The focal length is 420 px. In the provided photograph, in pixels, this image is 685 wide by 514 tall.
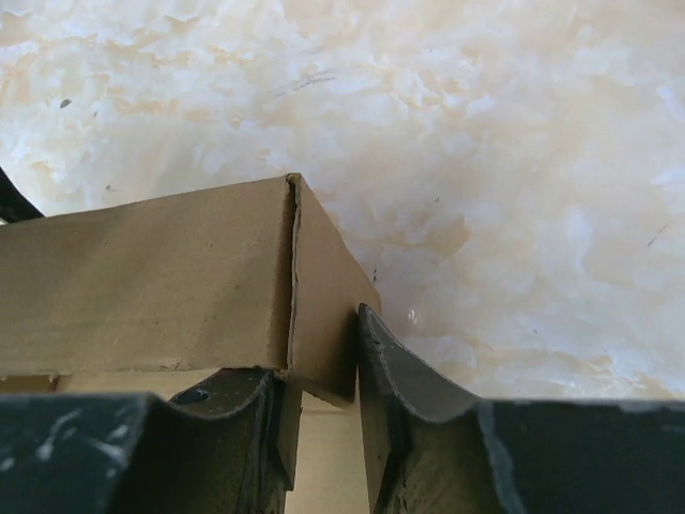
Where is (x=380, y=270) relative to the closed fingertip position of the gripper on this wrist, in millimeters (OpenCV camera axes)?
(21, -16, 46)

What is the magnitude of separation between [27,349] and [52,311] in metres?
0.012

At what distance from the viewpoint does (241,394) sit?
0.076m

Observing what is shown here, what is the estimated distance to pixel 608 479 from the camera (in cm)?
3.0

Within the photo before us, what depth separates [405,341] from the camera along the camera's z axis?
0.186 meters

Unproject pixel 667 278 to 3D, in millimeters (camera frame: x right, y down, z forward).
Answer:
(127, 7, 162)

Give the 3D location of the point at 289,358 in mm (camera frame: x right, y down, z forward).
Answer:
(-12, 22, 96)

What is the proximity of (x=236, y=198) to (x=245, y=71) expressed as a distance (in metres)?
0.157

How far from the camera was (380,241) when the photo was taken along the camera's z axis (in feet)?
0.648

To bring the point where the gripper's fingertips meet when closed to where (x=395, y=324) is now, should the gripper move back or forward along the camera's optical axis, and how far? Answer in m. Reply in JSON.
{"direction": "forward", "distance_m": 0.039}

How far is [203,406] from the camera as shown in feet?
0.224

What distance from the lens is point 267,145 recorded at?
22.5 cm

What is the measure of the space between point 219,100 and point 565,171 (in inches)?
7.30

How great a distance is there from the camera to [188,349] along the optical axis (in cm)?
9.7

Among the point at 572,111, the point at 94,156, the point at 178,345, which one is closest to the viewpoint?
the point at 178,345

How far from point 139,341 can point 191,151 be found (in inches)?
6.41

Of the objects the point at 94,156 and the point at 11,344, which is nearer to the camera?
the point at 11,344

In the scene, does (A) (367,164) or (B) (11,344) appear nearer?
(B) (11,344)

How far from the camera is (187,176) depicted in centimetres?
23.6

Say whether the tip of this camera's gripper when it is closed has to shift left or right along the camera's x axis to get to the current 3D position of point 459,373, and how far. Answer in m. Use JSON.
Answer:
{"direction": "right", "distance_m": 0.053}

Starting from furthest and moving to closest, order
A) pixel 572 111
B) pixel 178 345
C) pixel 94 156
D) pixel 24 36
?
pixel 24 36
pixel 94 156
pixel 572 111
pixel 178 345

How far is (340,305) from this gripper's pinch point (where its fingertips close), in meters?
0.016

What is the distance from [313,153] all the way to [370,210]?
45mm

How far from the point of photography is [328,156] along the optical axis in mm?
213

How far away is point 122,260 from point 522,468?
0.113 metres

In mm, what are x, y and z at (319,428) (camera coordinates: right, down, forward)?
(-10, 76, 188)

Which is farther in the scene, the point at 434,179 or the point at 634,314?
the point at 434,179
